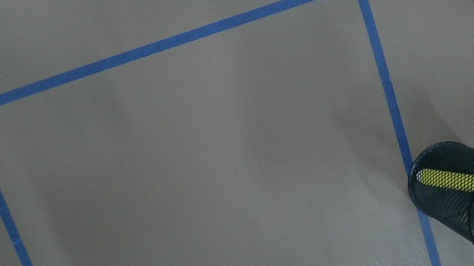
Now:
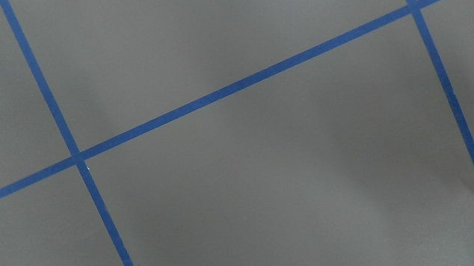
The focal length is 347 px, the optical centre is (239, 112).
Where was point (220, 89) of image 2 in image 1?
[135, 48]
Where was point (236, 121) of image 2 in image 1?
[151, 87]
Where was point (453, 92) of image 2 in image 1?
[389, 78]
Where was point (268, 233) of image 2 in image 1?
[176, 214]
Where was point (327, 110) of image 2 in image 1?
[252, 84]
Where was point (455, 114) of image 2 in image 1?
[389, 102]
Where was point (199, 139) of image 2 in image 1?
[107, 103]
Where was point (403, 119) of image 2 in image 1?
[333, 102]
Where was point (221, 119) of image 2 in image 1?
[134, 83]
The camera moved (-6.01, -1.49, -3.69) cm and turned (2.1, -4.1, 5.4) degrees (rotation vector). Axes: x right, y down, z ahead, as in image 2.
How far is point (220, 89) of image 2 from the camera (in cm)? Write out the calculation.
Same point in image 1: (135, 48)
Lens distortion: small
With the camera's turn undone = (135, 48) rotated by (-2.1, 4.1, -5.4) degrees = (157, 71)
Shift in x = 157 - 220 = -63 px
Pixels from centre = 157 - 239 = -82 px
Depth = (focal length * move right - pixels from centre * move ahead) / shift = (347 * (-6.01) - (-82) * (-3.69)) / (-63) = (-2085.47 - 302.58) / (-63) = -2388.05 / (-63) = 37.9 cm
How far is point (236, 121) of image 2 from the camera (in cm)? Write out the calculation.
Same point in image 1: (151, 87)
Lens distortion: small
With the camera's turn undone = (151, 87) rotated by (-2.1, 4.1, -5.4) degrees = (176, 107)
Shift in x = 176 - 236 = -60 px
Pixels from centre = 176 - 239 = -63 px
Depth = (focal length * move right - pixels from centre * move ahead) / shift = (347 * (-6.01) - (-63) * (-3.69)) / (-60) = (-2085.47 - 232.47) / (-60) = -2317.94 / (-60) = 38.6 cm
